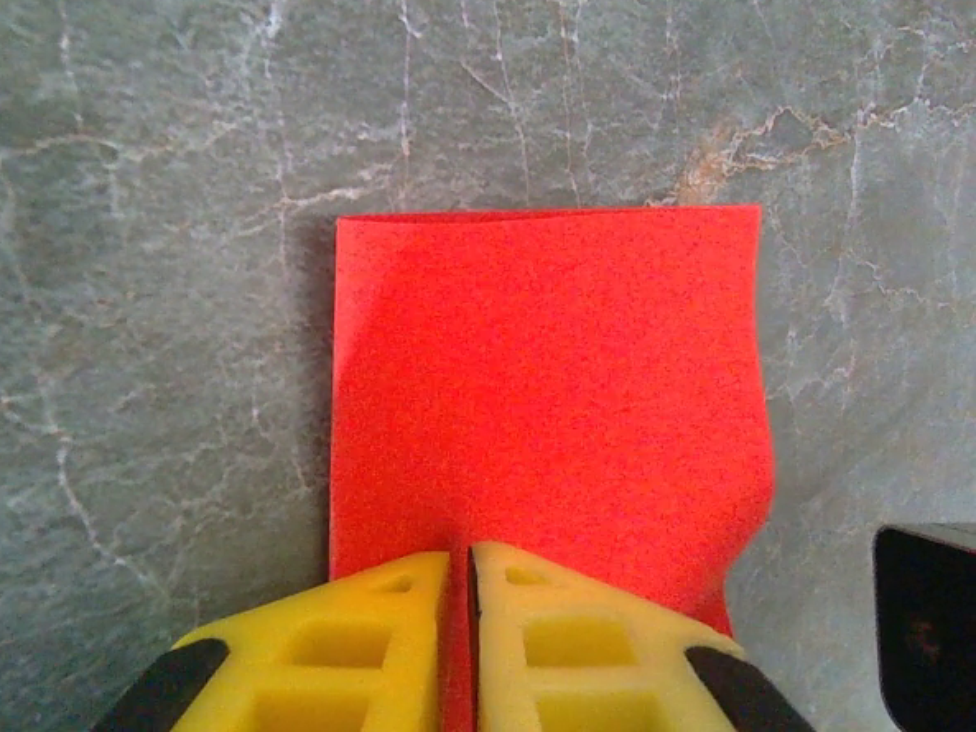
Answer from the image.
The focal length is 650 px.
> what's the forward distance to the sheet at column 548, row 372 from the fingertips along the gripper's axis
~0.014 m
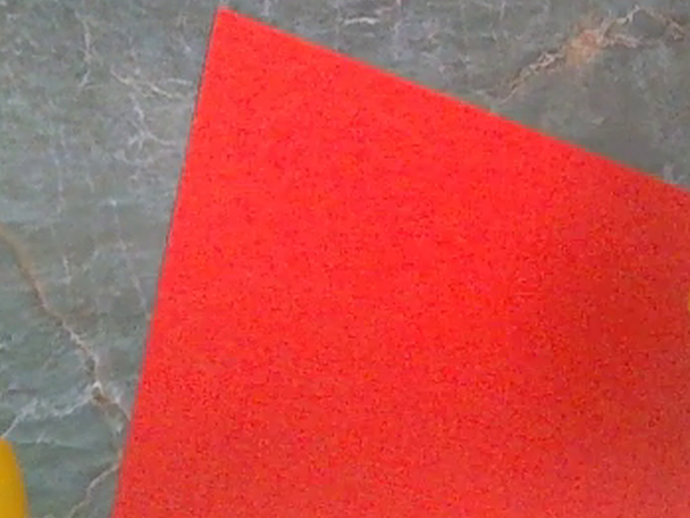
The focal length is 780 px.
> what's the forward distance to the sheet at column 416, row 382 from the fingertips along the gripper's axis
~0.070 m
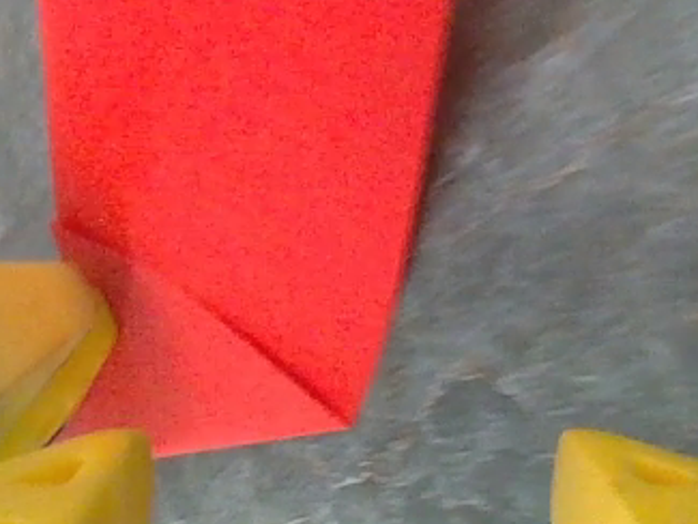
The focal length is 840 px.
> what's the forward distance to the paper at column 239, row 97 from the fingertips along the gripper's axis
~0.077 m
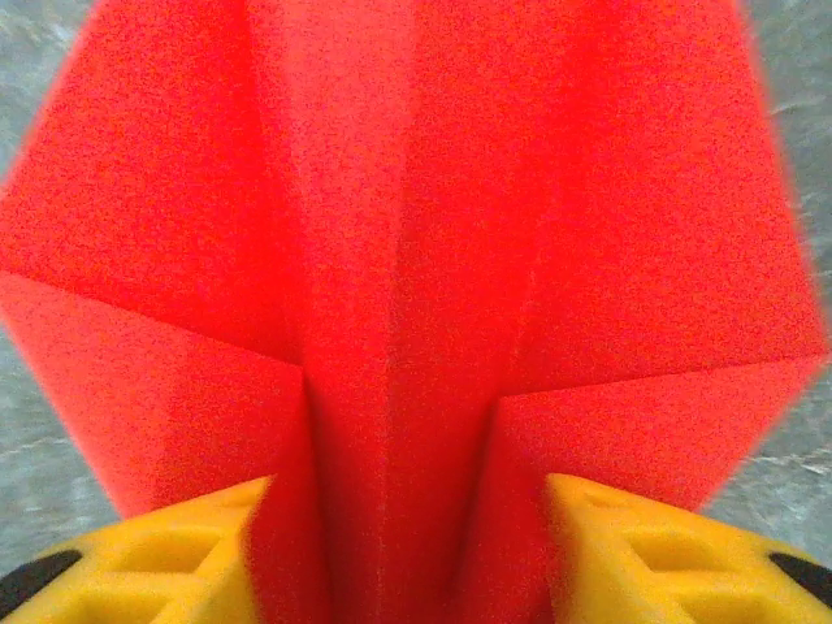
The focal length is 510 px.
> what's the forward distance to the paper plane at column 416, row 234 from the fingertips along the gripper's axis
~0.024 m
